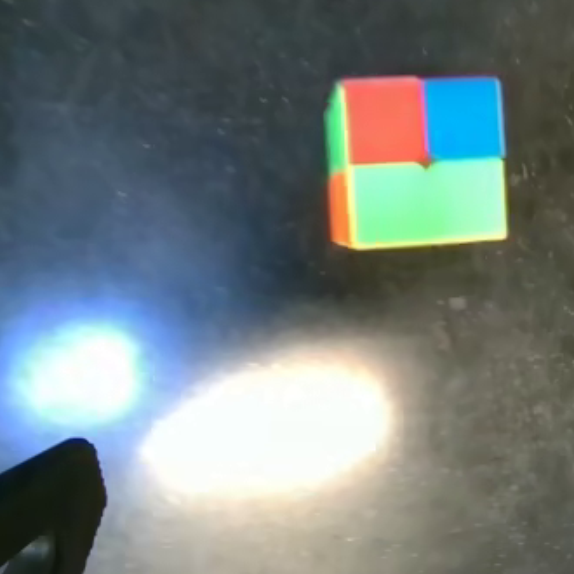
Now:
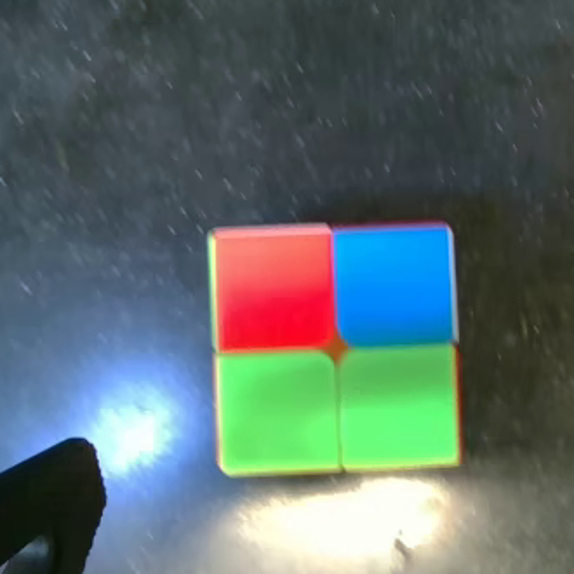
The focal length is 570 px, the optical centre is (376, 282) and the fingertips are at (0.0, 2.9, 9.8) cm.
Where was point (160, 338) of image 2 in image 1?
[259, 184]
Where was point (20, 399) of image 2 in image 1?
[151, 232]
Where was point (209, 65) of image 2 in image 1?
out of view
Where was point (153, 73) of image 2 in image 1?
out of view
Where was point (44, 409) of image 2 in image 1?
[172, 239]
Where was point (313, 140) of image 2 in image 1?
[368, 29]
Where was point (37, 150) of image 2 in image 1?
[149, 35]
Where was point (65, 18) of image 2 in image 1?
out of view
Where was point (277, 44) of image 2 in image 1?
out of view
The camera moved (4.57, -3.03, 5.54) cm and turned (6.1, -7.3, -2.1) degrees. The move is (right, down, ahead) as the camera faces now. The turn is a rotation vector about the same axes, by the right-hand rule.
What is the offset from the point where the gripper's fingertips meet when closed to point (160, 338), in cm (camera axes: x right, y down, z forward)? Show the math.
Same point in image 1: (259, 184)
Lens distortion: small
Without the rotation = (259, 184) rotated by (-6.1, 7.3, 2.1) degrees = (337, 244)
Disparity in x = 337 - 160 = 177 px
Pixels from centre = 337 - 376 = -39 px
Depth = (focal length * move right - pixels from centre * move ahead) / disparity = (570 * 4.57 - (-39) * 5.54) / 177 = (2604.9 - (-216.06)) / 177 = 2820.96 / 177 = 15.9 cm
Right of the camera = (x - centre x) * depth / focal length = (160 - 376) * 15.9 / 570 = -6.0 cm
Down from the camera = (y - centre y) * depth / focal length = (338 - 282) * 15.9 / 570 = 1.6 cm
Offset = (right, down, depth) - fingertips = (-6.0, 1.6, 15.9) - (0.0, 2.9, 9.8) = (-6.0, -1.3, 6.1) cm
If I closed now, would that point be between the fingertips? no
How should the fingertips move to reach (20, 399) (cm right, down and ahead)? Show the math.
Same point in image 1: (151, 232)
Lens distortion: small
Without the rotation = (151, 232) rotated by (-6.1, 7.3, 2.1) degrees = (233, 287)
Disparity in x = 233 - 20 = 213 px
Pixels from centre = 233 - 376 = -143 px
Depth = (focal length * move right - pixels from centre * move ahead) / disparity = (570 * 4.57 - (-143) * 5.54) / 213 = (2604.9 - (-792.22)) / 213 = 3397.12 / 213 = 15.9 cm
Right of the camera = (x - centre x) * depth / focal length = (20 - 376) * 15.9 / 570 = -9.9 cm
Down from the camera = (y - centre y) * depth / focal length = (399 - 282) * 15.9 / 570 = 3.3 cm
Offset = (right, down, depth) - fingertips = (-9.9, 3.3, 15.9) - (0.0, 2.9, 9.8) = (-9.9, 0.4, 6.1) cm
If I closed now, would that point be between the fingertips? no
